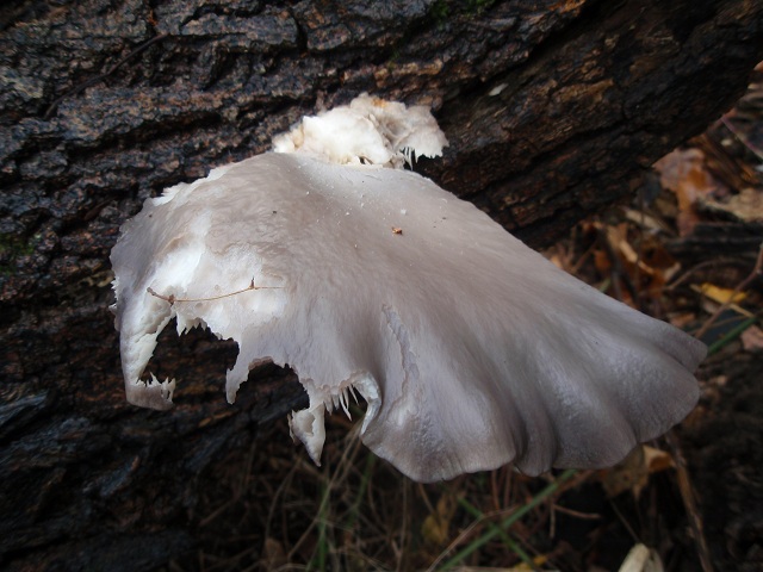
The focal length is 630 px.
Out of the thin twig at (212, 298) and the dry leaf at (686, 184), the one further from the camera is the dry leaf.
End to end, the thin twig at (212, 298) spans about 2.8 cm.
